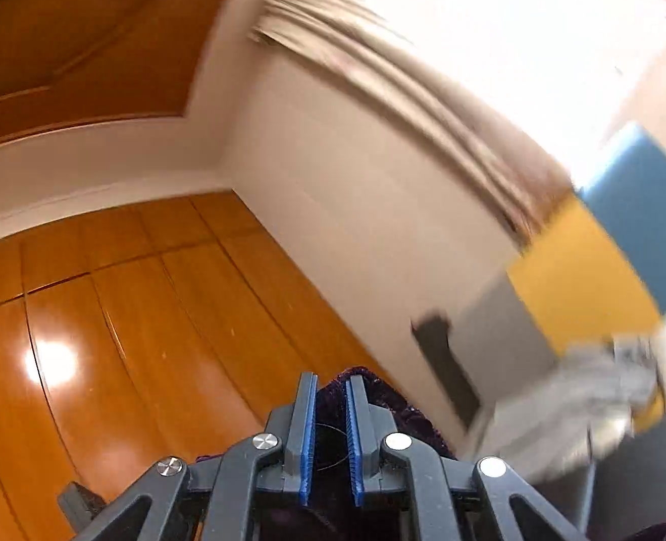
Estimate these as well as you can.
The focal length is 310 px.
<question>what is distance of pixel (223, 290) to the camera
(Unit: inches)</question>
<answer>60.6 inches</answer>
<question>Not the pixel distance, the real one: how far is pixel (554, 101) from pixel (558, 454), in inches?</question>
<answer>48.4 inches</answer>
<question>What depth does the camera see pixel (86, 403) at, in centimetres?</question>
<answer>82.4 centimetres</answer>
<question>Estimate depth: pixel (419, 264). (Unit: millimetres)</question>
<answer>1393 millimetres</answer>
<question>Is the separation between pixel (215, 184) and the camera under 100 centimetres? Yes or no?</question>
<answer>No</answer>
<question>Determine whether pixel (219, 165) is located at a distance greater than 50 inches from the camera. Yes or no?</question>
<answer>Yes</answer>
